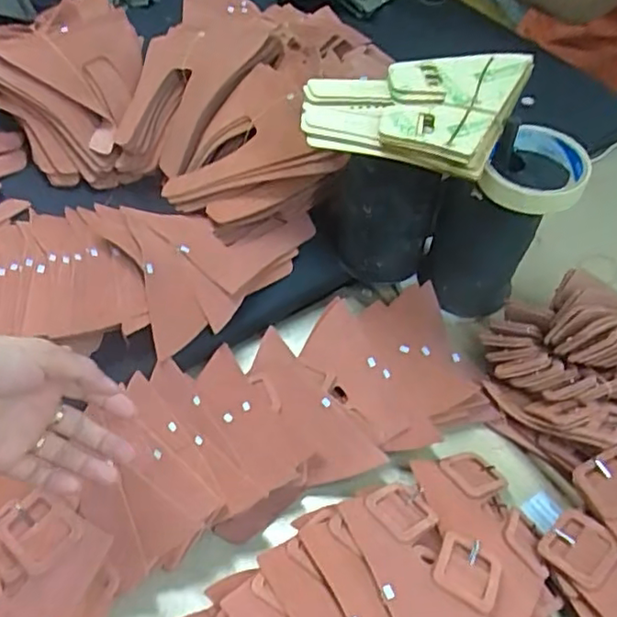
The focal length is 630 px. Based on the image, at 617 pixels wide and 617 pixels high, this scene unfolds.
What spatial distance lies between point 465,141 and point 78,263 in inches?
14.37

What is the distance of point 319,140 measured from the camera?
1.700 ft

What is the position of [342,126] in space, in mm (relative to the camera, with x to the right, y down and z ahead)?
(29, -154, 530)

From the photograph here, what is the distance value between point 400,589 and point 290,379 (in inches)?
8.63

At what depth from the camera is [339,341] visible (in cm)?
60.4

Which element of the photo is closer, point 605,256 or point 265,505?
point 265,505

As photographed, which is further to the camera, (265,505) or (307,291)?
(307,291)

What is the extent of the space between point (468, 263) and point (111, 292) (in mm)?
344

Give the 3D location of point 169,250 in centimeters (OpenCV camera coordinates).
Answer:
(-13.3, -5.6, 60.0)

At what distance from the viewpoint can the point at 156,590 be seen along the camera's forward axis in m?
0.507

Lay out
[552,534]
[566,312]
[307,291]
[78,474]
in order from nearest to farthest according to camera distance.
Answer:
[78,474] < [552,534] < [566,312] < [307,291]

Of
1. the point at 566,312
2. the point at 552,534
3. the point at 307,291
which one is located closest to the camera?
the point at 552,534

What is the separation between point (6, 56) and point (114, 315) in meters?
0.340

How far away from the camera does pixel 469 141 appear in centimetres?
49.1

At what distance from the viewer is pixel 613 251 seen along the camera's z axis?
0.732 metres

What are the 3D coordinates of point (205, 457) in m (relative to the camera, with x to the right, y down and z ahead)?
(-0.085, 0.122, 0.513)

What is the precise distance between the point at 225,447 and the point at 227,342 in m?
0.122

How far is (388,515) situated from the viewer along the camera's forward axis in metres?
0.482

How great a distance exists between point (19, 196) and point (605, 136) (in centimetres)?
73.1

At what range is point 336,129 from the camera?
52.0cm

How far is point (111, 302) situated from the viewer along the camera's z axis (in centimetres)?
57.8

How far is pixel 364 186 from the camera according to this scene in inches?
22.61

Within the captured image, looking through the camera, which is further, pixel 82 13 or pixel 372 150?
pixel 82 13
